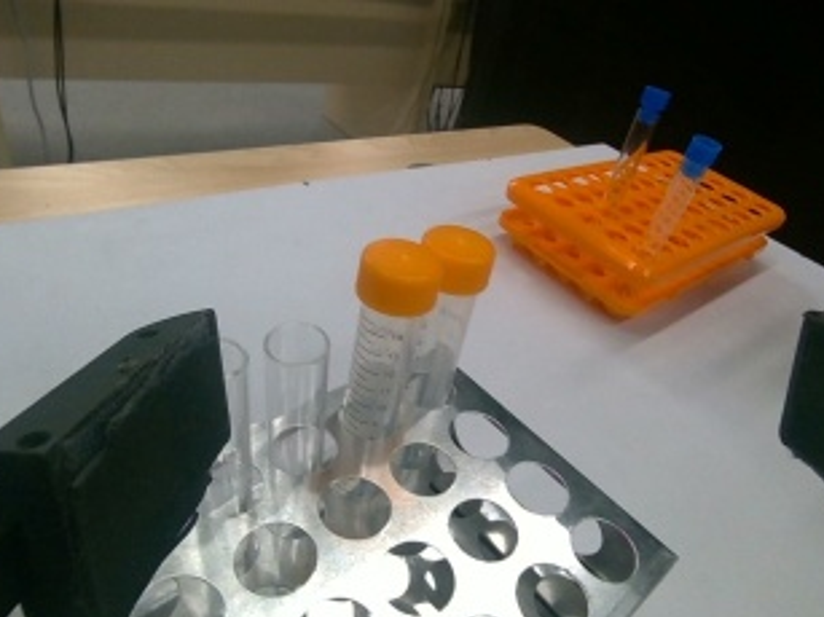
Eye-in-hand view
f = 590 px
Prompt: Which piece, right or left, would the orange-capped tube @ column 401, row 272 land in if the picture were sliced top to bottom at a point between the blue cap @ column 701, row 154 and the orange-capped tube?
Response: left

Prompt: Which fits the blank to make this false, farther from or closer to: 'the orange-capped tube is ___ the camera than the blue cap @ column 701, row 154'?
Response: farther from

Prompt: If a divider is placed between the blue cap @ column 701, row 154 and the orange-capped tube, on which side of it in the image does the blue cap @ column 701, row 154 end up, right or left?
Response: right

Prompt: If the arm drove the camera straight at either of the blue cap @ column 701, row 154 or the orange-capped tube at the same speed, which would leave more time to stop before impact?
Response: the blue cap

